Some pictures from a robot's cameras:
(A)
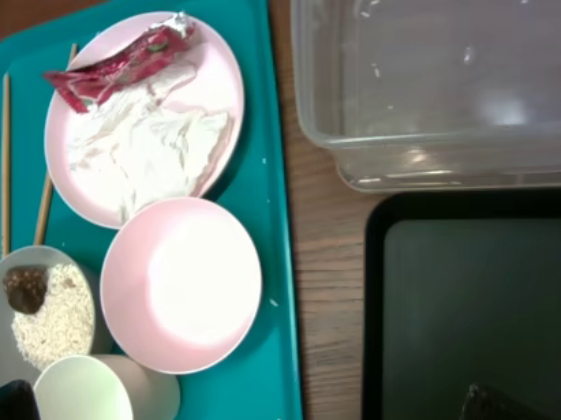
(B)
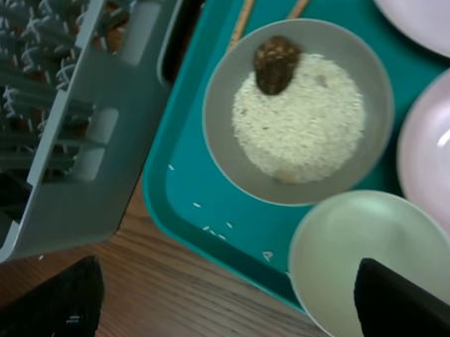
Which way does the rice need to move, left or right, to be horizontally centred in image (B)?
Left.
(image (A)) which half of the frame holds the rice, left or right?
Left.
